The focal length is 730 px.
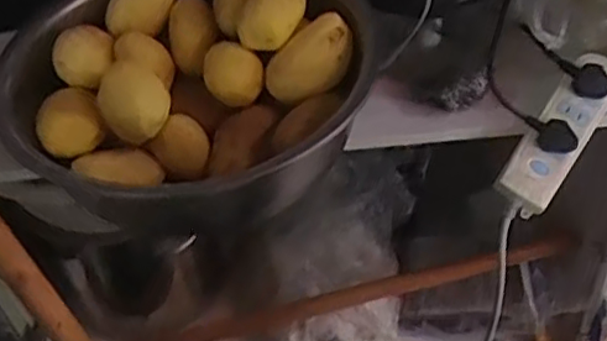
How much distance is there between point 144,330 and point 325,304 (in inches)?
11.78

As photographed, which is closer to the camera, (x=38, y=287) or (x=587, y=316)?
(x=38, y=287)

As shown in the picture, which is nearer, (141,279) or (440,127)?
(440,127)

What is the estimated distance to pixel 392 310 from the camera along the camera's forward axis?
3.602ft

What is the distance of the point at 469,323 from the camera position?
3.634 feet

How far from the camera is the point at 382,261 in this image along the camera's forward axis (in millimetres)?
1118

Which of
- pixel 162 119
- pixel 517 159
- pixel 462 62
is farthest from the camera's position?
pixel 462 62

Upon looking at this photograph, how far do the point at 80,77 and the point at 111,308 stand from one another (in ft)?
1.724

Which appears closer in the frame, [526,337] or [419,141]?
[419,141]

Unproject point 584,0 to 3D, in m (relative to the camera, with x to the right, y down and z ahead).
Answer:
(0.288, -0.175, 0.746)

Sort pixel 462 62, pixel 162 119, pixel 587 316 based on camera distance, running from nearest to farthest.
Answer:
1. pixel 162 119
2. pixel 462 62
3. pixel 587 316

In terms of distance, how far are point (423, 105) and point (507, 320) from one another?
430 mm

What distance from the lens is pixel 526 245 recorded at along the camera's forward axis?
1049 mm

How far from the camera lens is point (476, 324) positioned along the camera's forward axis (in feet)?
3.620

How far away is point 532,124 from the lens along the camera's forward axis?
74.4cm

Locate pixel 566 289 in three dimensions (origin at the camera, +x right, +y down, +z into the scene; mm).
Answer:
(409, 185, 1120)

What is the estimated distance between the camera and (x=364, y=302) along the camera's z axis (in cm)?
109.0

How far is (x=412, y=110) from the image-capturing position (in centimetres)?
80.8

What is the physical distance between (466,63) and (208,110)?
32.1 cm

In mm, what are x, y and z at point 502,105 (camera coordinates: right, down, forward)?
(211, -69, 769)

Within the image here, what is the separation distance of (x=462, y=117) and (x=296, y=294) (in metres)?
0.477

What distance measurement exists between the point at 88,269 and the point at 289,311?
31.3 centimetres

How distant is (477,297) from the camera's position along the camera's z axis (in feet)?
3.525
